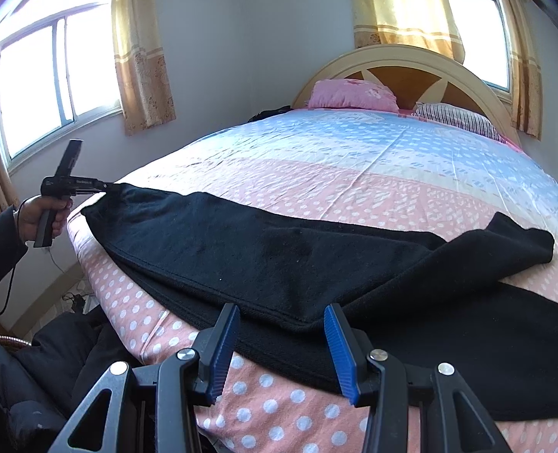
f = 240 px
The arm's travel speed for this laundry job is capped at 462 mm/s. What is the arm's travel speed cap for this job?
462 mm/s

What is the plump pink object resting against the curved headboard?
a pillow

Judging by depth only, is the spot at pixel x=203, y=101 nearer to the viewer than the pants seen at x=278, y=253? (Y/N)
N

How far does the camera sit from the spot at pixel x=282, y=242, in metres? Digits only.
0.23

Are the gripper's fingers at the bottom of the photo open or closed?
open

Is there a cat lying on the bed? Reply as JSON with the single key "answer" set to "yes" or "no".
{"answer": "no"}

Estimate the distance between the camera and the spot at pixel x=145, y=80. [metres] Digits only.
1.12

